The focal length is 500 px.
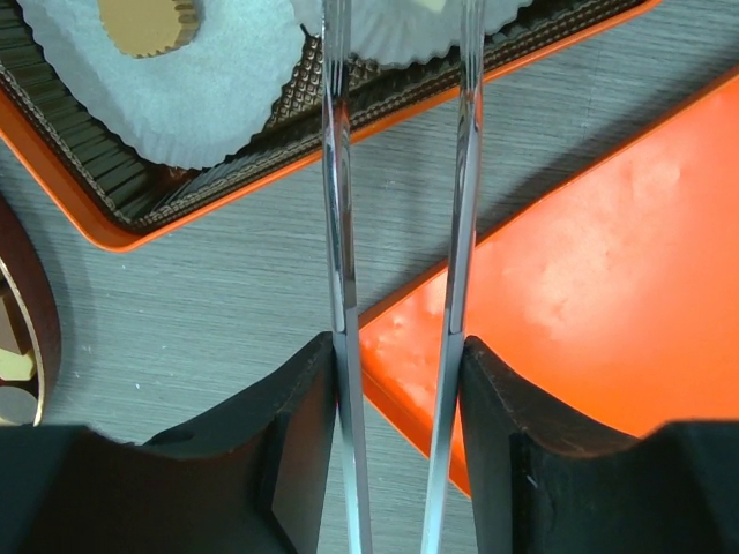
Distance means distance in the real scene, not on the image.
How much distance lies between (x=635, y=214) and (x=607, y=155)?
0.112 feet

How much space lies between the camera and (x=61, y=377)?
0.298 metres

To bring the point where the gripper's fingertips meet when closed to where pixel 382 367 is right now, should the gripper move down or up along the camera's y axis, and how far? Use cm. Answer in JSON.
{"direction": "down", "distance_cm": 2.8}

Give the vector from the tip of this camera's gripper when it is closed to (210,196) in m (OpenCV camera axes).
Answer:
(-0.064, -0.048, 0.031)

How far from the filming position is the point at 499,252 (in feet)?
0.737

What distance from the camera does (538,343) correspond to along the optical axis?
24.5 cm

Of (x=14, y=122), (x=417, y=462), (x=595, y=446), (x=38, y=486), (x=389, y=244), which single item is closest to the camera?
(x=38, y=486)

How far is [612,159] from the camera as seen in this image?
198 millimetres

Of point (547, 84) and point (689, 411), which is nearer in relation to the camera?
point (547, 84)

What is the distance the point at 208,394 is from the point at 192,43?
0.185 meters

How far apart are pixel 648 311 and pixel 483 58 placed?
0.153 meters

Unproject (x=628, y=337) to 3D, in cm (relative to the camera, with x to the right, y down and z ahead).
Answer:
(12.9, 3.0, 23.7)

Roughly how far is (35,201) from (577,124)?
0.805 feet

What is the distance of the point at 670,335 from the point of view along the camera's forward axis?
0.768 ft

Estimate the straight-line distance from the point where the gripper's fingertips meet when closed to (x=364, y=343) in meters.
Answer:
0.111

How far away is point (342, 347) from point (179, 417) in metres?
0.206

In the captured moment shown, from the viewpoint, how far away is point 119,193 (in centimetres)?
19.1

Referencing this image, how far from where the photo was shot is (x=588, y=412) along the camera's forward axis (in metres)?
0.263

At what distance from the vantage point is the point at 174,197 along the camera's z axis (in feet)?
0.627

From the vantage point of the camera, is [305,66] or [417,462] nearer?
[305,66]

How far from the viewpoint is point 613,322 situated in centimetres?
23.5

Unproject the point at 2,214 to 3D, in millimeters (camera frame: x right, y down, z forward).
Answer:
(-166, -29, 238)

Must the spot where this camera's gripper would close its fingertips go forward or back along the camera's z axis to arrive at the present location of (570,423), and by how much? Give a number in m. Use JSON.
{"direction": "back", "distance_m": 0.071}

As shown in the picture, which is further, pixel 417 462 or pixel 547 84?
pixel 417 462

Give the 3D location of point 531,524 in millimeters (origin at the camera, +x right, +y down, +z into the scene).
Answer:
(21, 32, 63)

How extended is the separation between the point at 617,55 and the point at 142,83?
0.180 meters

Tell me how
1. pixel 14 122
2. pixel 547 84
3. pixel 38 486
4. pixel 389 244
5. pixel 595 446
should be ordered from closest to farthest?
pixel 38 486 < pixel 595 446 < pixel 14 122 < pixel 547 84 < pixel 389 244
